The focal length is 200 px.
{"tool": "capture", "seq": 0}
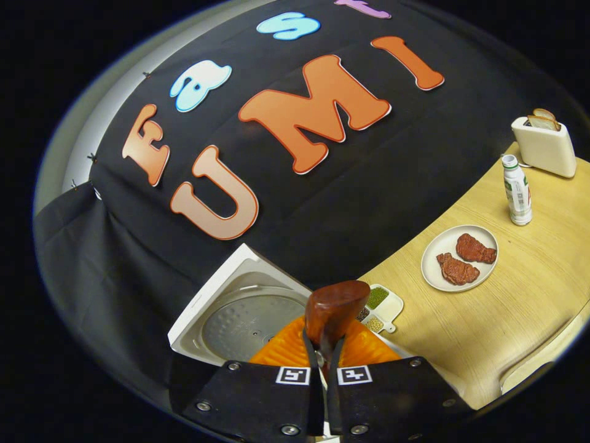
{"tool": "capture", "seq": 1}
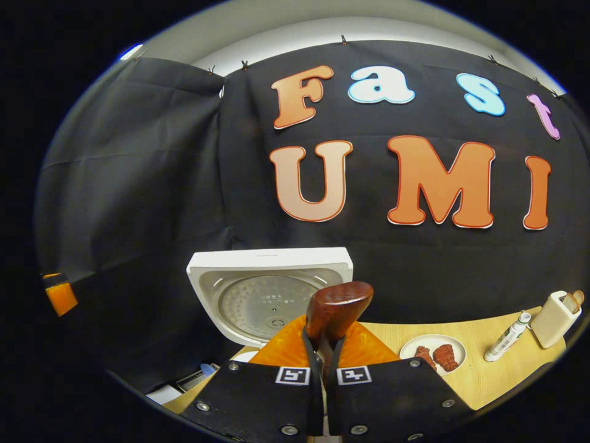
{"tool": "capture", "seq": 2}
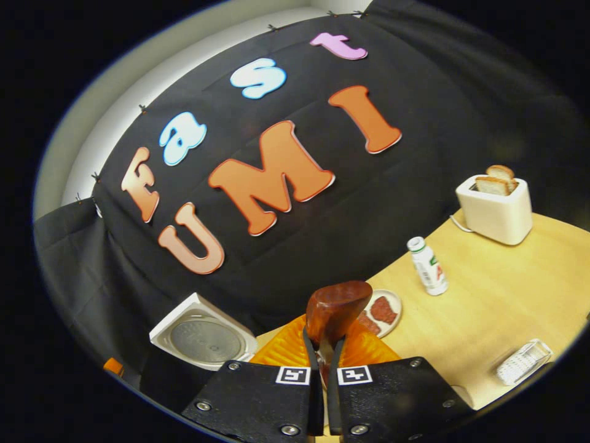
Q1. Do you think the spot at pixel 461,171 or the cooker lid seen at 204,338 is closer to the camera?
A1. the cooker lid seen at 204,338

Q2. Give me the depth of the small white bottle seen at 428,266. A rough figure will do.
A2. approximately 0.34 m

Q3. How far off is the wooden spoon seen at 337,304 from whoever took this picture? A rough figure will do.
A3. approximately 0.08 m

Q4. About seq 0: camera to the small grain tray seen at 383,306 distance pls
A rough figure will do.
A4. approximately 0.44 m

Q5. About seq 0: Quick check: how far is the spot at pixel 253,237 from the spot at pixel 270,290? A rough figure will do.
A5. approximately 0.47 m

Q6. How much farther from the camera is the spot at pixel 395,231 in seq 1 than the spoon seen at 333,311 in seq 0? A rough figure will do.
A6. 0.48 m

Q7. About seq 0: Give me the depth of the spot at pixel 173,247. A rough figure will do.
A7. approximately 0.72 m

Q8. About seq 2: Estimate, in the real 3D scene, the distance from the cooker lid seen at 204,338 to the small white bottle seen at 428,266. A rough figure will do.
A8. approximately 0.54 m

